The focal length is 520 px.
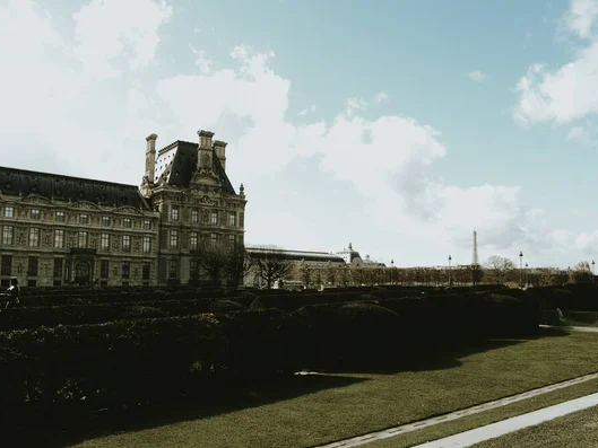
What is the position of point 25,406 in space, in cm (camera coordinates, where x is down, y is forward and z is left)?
(380, 1070, 568)

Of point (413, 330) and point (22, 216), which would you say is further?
point (22, 216)

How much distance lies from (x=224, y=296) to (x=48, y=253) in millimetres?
41619

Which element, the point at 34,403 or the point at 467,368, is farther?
the point at 467,368

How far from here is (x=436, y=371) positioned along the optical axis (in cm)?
1740

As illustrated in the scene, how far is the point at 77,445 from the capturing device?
32.4 ft

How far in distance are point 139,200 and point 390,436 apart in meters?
69.5

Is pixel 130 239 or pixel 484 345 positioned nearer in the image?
pixel 484 345

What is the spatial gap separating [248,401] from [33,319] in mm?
10555

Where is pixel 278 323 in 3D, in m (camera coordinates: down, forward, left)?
(3.12, 16.27, 0.64)

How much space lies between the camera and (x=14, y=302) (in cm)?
2001

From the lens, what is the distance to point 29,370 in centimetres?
1074

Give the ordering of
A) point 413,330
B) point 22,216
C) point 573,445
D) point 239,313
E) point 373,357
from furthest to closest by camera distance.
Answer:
point 22,216 → point 413,330 → point 373,357 → point 239,313 → point 573,445

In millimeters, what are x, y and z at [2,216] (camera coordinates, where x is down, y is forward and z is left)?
(-952, 62382, 35868)

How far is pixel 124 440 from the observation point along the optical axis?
10.2 meters

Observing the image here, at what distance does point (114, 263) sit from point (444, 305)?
56275 millimetres

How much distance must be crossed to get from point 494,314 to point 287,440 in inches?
776

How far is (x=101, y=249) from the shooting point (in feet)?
228

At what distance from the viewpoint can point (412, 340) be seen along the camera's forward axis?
70.4ft

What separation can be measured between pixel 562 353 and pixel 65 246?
61374 millimetres

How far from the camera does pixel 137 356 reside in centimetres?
1252

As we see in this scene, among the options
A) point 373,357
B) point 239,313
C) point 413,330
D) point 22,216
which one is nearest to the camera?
point 239,313

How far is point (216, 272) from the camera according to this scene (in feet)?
233
